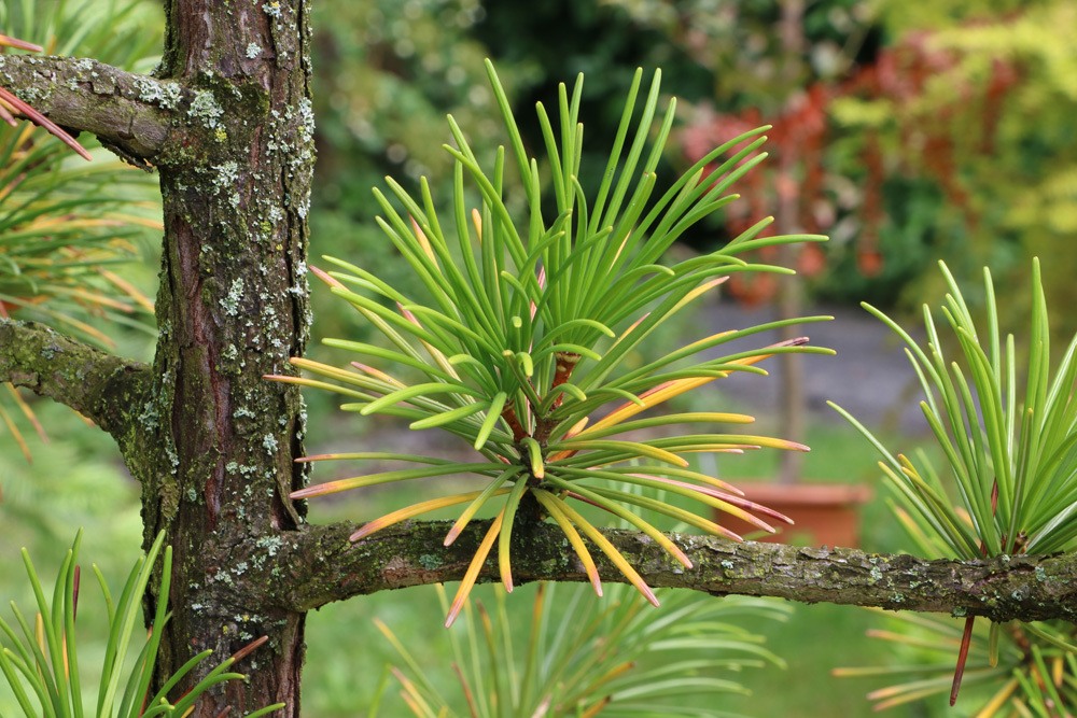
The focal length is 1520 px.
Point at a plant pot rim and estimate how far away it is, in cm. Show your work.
Pixel: (807, 493)
Edges: (733, 484), (871, 494)
Apparent size = sqrt((871 - 733)**2 + (494 - 484)**2) = 138 px
True size ~ 37.3 cm
Distance from the camera = focal length * true size / apparent size = 1520 * 37.3 / 138 = 410.8 cm
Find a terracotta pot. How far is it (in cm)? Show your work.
Pixel: (807, 512)
Edges: (719, 516), (858, 514)
Apparent size = sqrt((858 - 719)**2 + (516 - 514)**2) = 139 px
True size ~ 37.7 cm
Distance from the camera = focal length * true size / apparent size = 1520 * 37.7 / 139 = 412.3 cm
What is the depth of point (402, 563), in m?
1.841
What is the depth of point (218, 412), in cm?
186.4
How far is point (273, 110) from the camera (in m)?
1.863
